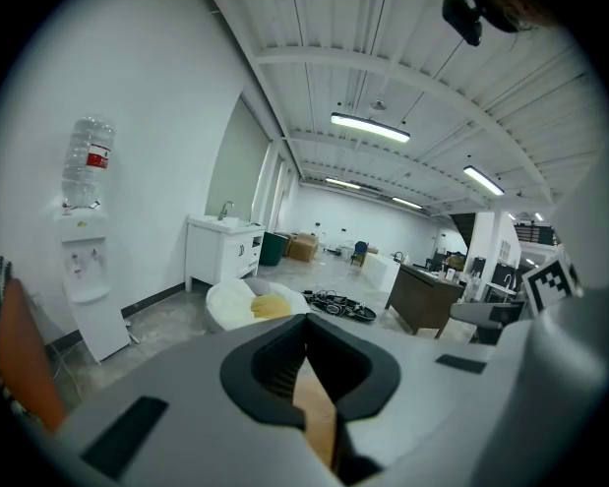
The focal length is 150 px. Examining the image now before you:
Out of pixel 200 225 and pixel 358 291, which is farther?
pixel 358 291

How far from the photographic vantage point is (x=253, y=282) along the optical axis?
58.29 inches

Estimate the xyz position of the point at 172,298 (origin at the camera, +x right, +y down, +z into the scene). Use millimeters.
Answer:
(-1284, 543, 1114)

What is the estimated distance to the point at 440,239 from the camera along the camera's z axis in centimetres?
412.4

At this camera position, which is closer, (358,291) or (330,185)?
(358,291)

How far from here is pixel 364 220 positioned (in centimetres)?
457.5

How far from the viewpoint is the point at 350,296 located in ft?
7.411

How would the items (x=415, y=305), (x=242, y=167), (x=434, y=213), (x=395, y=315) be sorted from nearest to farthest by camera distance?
(x=415, y=305), (x=395, y=315), (x=242, y=167), (x=434, y=213)

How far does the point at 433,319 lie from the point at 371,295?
49.55 inches

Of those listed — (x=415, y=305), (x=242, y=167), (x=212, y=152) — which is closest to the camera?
(x=212, y=152)

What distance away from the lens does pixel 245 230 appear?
4.925 feet

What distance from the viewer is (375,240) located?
457.7 centimetres

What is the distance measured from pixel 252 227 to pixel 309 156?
132.52 inches

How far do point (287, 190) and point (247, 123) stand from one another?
2.688 m

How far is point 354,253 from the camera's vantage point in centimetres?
493.4

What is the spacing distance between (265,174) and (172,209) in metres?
2.199

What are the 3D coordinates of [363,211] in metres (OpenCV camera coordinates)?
(1.914, -1.053, 4.552)

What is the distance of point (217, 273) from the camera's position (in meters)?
1.255

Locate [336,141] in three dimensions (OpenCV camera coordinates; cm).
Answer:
(67.3, -212.1, 266.5)

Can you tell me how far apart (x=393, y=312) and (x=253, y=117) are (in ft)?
12.338

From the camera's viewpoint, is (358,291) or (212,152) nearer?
(212,152)

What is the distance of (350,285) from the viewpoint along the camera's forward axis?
9.099 feet

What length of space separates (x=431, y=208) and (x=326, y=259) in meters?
4.078
